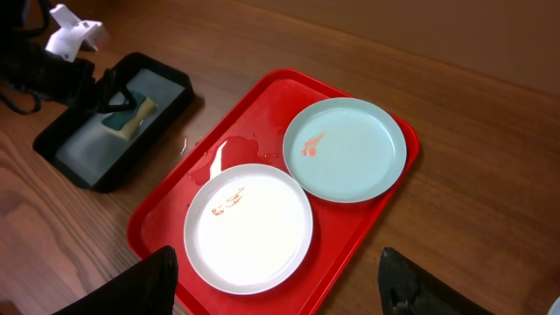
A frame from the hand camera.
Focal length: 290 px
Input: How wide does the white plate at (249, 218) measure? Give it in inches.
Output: About 7.2in.
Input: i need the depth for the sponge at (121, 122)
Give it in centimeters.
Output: 51.2cm, roughly.
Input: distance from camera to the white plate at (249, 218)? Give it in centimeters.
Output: Around 41.7cm.
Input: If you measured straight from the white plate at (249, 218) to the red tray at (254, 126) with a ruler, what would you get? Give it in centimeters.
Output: About 16.5cm apart.
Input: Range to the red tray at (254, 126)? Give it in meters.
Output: Around 0.499m.
